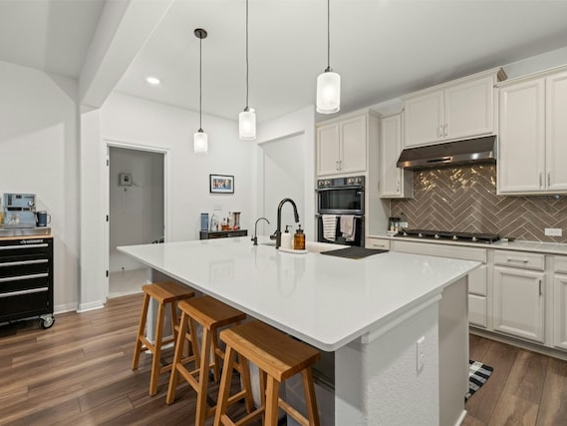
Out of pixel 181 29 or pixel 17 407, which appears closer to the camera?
pixel 17 407

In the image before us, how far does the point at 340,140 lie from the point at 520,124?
1.86 meters

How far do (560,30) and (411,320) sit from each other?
2970 mm

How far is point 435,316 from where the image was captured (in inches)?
49.2

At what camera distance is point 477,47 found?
2.70 meters

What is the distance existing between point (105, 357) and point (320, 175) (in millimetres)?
3182

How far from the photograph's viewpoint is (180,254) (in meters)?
1.90

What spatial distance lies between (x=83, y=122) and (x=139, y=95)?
817 millimetres

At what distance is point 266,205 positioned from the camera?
5.24 metres

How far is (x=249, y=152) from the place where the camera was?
17.1 feet

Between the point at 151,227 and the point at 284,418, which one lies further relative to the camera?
the point at 151,227

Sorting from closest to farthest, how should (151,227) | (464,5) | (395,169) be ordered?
(464,5), (395,169), (151,227)

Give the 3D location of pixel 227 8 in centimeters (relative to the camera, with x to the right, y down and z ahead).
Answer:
(-42, -152, 216)

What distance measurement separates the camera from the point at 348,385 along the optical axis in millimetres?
925

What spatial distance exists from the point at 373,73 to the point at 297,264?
2594 mm

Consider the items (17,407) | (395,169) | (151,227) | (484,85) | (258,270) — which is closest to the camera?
(258,270)

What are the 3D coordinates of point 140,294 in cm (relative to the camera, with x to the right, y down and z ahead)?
(-198, 113, 398)

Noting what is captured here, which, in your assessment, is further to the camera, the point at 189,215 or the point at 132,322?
the point at 189,215

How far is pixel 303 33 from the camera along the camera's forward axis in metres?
2.48

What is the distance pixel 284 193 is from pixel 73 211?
10.4 feet

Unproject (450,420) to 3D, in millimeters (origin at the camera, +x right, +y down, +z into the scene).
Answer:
(884, 1096, 1566)

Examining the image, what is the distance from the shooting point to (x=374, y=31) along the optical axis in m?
2.46

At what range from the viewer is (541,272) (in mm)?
2432
